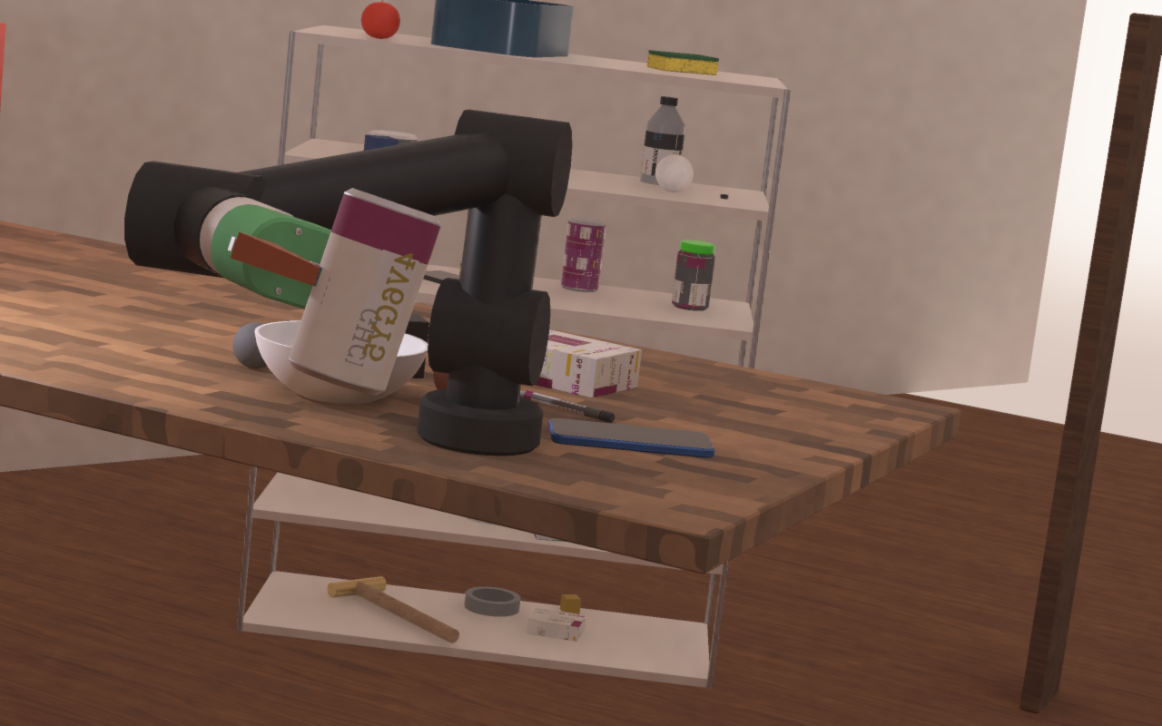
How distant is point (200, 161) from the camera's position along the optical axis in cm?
470.9

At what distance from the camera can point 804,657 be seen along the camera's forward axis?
3.94 meters

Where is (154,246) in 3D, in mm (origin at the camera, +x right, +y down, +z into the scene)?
(-315, -86, 1630)

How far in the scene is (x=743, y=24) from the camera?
575.5 centimetres

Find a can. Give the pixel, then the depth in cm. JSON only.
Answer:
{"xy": [364, 292], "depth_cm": 139.7}

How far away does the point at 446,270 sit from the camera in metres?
3.87

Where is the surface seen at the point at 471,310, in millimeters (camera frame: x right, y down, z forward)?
(-90, -43, 1818)

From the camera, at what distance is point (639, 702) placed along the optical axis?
141.66 inches

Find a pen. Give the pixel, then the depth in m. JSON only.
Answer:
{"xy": [568, 406], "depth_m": 2.025}

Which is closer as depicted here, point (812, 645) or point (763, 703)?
point (763, 703)

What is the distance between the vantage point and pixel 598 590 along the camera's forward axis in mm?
4199

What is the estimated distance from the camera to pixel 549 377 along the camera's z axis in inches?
83.59

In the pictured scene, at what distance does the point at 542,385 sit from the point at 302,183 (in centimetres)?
50.4

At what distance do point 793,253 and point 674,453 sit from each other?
4.23m

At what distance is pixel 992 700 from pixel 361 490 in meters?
2.28

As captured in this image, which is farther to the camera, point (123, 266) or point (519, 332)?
point (123, 266)

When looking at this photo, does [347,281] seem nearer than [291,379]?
Yes

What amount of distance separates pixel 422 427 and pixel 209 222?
33.9 centimetres

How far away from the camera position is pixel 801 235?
608.9cm
